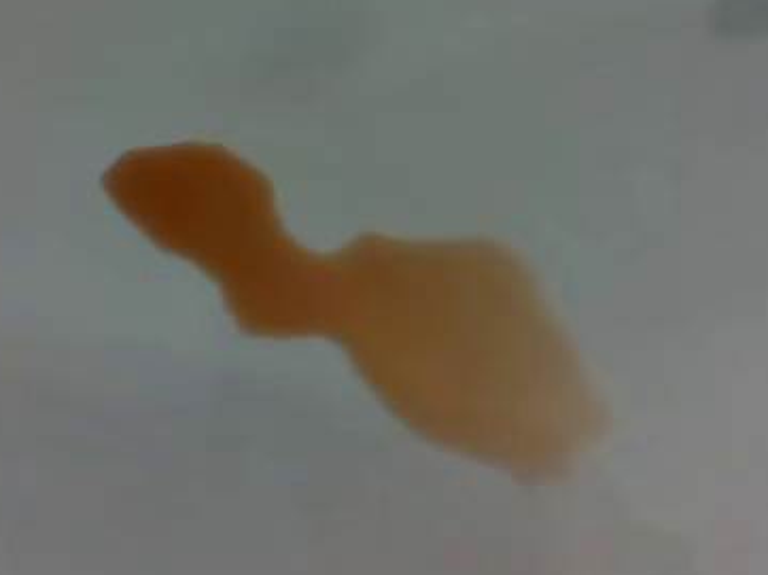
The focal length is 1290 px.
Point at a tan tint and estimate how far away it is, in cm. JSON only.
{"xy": [446, 327], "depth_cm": 28.7}
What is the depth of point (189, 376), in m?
0.277
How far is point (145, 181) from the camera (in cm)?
30.1
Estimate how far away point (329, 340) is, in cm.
28.3
